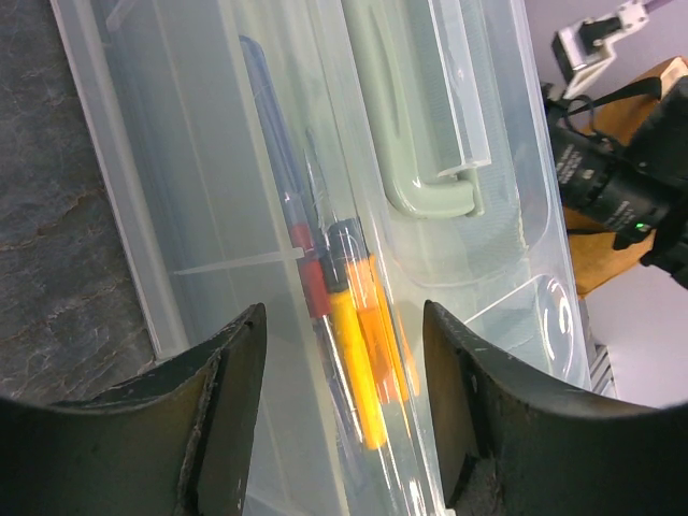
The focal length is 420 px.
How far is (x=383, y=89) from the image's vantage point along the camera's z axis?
7.39 inches

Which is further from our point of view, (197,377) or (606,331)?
(606,331)

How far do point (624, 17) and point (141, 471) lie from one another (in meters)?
0.42

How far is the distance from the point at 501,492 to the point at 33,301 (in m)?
0.28

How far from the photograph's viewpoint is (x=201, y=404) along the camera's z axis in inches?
3.17

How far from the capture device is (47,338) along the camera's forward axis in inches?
9.93

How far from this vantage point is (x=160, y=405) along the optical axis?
66 mm

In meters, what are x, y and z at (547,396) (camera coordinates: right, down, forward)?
(0.033, 0.023, 0.070)

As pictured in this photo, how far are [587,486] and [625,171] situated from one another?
0.34 metres

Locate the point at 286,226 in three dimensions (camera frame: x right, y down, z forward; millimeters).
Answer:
(-25, -13, 165)

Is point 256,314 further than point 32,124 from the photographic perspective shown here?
No

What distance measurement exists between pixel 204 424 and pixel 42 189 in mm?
248

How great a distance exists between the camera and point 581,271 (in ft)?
2.05

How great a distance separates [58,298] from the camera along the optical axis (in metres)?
0.26

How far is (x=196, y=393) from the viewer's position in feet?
0.26

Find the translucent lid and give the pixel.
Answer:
(216, 161)

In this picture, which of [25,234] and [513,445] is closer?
[513,445]

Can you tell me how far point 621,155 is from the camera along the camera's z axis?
1.059 ft
